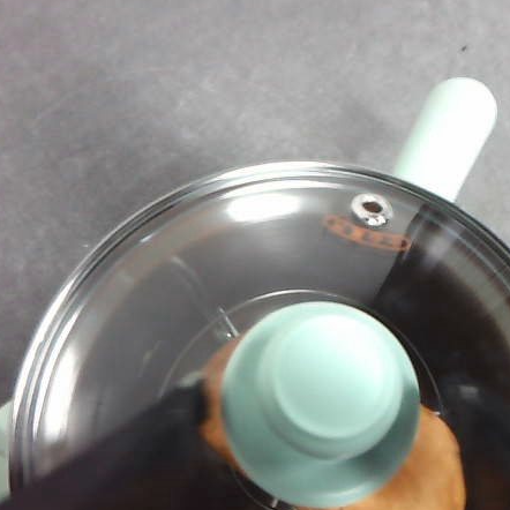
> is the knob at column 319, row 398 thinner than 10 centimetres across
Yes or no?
yes
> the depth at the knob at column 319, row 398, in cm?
10.7 centimetres
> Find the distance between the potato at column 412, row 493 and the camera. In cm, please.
12.8 centimetres
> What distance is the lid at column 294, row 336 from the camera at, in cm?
11.1 centimetres
